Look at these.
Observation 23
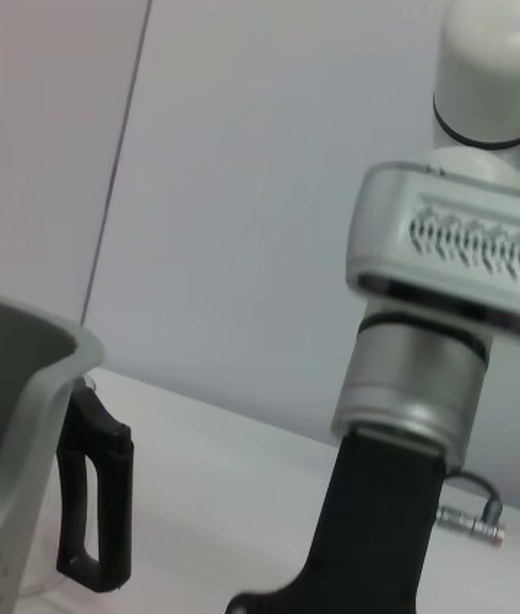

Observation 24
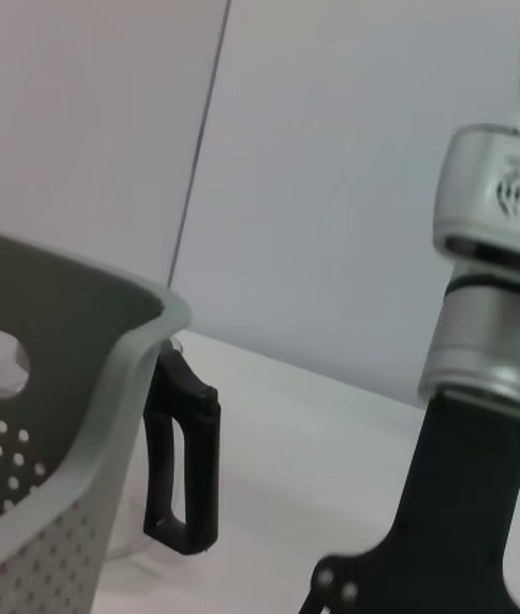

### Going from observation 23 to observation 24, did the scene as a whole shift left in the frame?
No.

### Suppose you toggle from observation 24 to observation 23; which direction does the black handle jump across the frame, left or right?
Left.

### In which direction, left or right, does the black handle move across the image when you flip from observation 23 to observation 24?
Right.

